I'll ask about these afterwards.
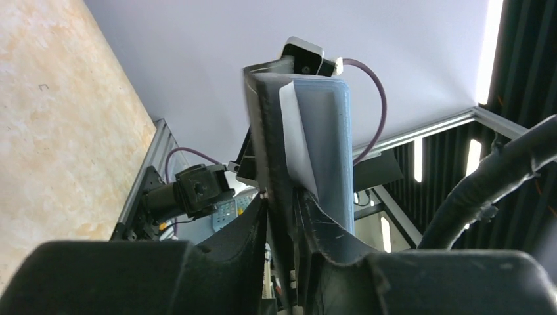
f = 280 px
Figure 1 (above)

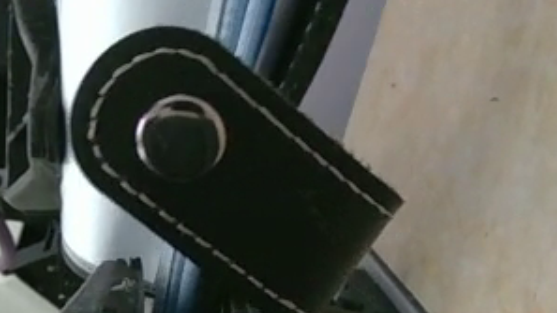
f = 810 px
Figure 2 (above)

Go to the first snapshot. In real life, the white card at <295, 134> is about 1.8 inches long.
